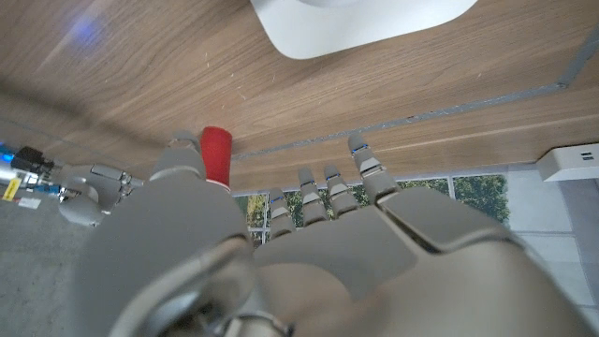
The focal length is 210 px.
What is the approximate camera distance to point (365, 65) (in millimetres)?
288

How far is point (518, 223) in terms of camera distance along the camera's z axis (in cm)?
49.0

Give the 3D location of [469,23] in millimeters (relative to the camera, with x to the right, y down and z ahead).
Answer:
(191, -151, 230)

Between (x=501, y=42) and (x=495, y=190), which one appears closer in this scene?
(x=501, y=42)

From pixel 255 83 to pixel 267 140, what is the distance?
17.0cm

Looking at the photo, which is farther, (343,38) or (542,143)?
(542,143)

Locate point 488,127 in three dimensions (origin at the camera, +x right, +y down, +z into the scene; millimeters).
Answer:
(354, -77, 384)

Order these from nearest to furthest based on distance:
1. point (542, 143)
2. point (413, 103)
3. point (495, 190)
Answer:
point (413, 103), point (542, 143), point (495, 190)

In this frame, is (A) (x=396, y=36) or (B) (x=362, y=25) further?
(A) (x=396, y=36)

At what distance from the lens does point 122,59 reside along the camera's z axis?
0.313m

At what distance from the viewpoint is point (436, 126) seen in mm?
396

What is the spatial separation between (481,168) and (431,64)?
40.8cm

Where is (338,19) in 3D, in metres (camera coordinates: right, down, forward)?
(0.046, -0.151, 0.223)

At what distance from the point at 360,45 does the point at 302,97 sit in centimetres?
11.9

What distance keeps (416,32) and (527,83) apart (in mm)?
194

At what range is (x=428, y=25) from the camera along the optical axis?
0.213m

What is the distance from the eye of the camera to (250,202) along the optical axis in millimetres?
870

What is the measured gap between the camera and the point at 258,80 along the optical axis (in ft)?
1.070

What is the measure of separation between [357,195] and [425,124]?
0.318 m

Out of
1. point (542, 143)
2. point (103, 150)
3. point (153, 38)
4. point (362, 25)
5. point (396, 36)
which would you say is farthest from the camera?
point (103, 150)

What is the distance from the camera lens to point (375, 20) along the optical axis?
22.0 cm

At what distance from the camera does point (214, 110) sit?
0.406 m

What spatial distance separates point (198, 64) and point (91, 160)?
695mm
